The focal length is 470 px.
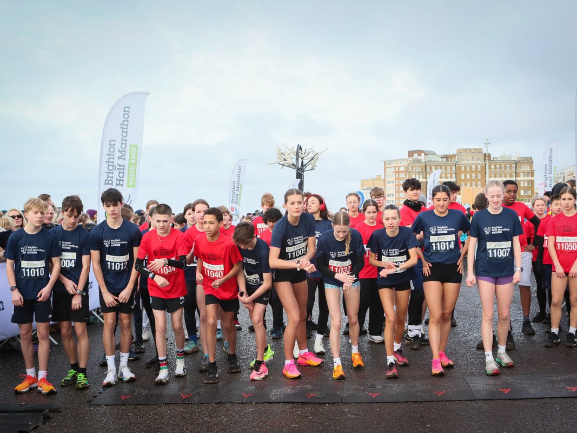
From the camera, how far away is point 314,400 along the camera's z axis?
4.53 meters

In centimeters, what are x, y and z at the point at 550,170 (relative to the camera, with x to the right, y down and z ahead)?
(1169, -204, 2108)

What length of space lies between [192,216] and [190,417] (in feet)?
11.2

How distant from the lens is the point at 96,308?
9.02 metres

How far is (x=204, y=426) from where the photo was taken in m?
4.05

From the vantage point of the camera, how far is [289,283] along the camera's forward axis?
5375mm

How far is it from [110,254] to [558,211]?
20.8ft

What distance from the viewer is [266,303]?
554 centimetres

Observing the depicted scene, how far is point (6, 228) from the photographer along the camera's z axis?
7099mm

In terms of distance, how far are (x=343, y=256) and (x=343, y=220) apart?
45cm

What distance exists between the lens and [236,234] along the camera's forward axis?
17.5 feet

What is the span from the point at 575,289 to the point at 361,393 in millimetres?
3498

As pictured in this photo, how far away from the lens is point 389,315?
541 centimetres

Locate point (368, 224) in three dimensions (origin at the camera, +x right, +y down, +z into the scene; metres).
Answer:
(1.13, 0.11, 6.62)

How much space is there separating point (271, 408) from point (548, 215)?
549cm

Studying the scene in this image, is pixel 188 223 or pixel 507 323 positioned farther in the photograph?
pixel 188 223

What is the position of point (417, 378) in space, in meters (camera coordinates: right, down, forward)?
(1.41, 1.77, 5.16)

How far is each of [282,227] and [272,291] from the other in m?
2.48

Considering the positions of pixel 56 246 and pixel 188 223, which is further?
pixel 188 223

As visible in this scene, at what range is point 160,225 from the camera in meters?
5.41
